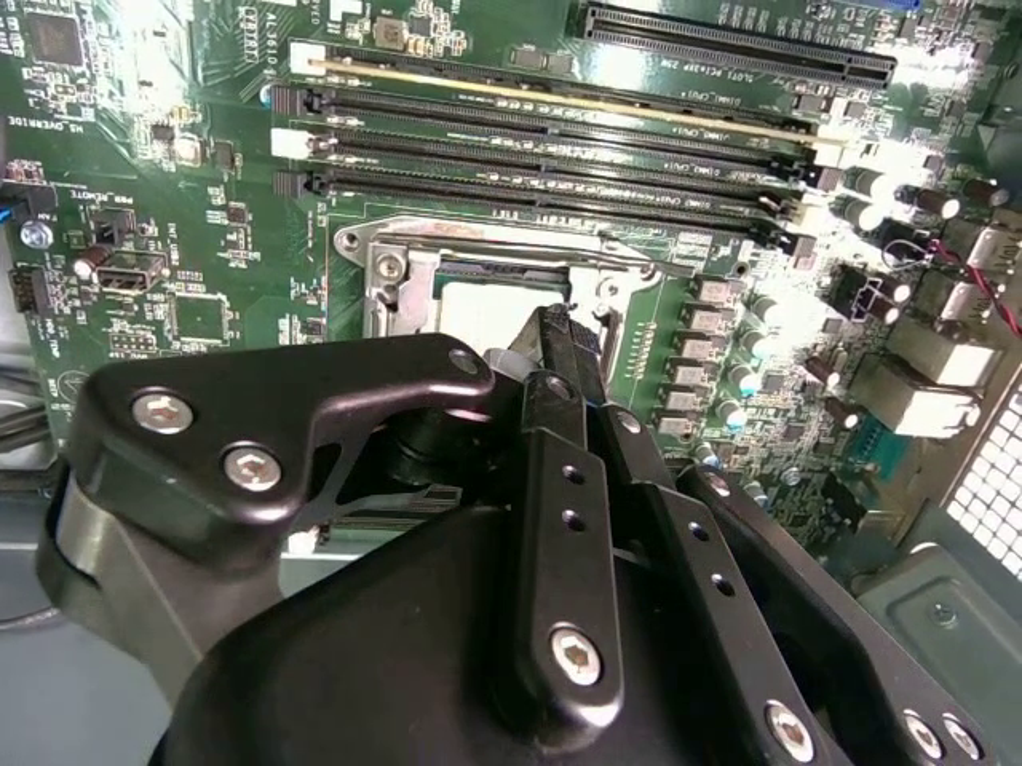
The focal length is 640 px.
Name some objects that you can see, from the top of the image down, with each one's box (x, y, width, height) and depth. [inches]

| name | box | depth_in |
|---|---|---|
| green motherboard | [0, 0, 1022, 543] | 6.9 |
| black expansion slot | [583, 3, 314, 86] | 6.5 |
| black expansion slot | [271, 85, 548, 100] | 6.0 |
| black expansion slot | [315, 132, 482, 85] | 7.6 |
| black expansion slot | [273, 169, 541, 86] | 6.4 |
| silver capacitor | [854, 169, 47, 34] | 7.6 |
| silver capacitor | [843, 199, 43, 34] | 7.7 |
| silver capacitor | [751, 295, 31, 32] | 8.2 |
| silver capacitor | [741, 329, 35, 32] | 8.4 |
| silver capacitor | [728, 364, 34, 33] | 8.7 |
| silver capacitor | [715, 397, 32, 35] | 9.0 |
| silver capacitor | [693, 442, 29, 26] | 9.4 |

